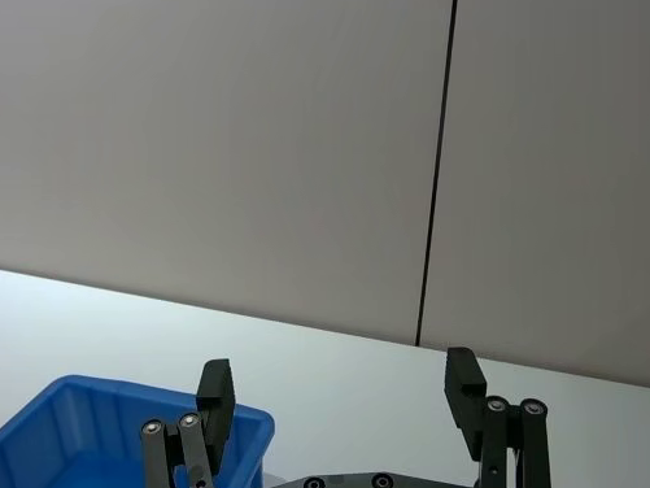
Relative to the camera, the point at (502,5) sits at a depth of 433 mm.
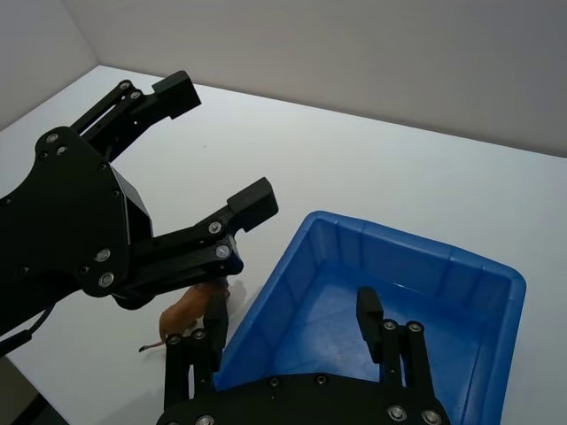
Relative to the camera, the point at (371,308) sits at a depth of 161 mm.
